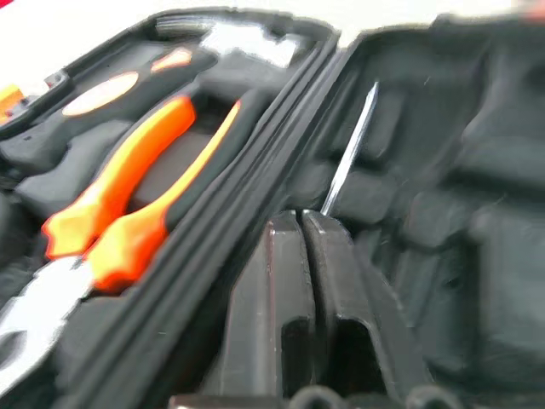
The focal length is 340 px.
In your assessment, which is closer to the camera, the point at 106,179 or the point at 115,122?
the point at 106,179

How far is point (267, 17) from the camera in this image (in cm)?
20.6

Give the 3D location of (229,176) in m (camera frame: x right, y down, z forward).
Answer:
(-0.015, -0.010, 0.120)

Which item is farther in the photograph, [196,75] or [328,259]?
[196,75]

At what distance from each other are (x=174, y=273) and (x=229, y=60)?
129 millimetres

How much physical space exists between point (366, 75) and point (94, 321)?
0.156 metres

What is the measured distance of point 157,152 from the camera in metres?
0.144

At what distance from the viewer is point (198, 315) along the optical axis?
0.092 meters

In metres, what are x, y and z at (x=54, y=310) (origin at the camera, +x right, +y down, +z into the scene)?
(-0.067, 0.032, 0.102)

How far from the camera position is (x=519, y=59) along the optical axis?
5.95 inches

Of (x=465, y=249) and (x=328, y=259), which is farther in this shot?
(x=465, y=249)

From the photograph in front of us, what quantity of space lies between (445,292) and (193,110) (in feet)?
0.422

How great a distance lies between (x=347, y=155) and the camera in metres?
0.132

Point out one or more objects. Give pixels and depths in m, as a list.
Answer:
- thin screwdriver shaft (351, 141): 0.138 m

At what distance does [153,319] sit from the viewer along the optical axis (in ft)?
0.298

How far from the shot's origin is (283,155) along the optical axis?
0.407 ft

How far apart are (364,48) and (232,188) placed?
0.111 metres

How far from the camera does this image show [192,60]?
181 millimetres
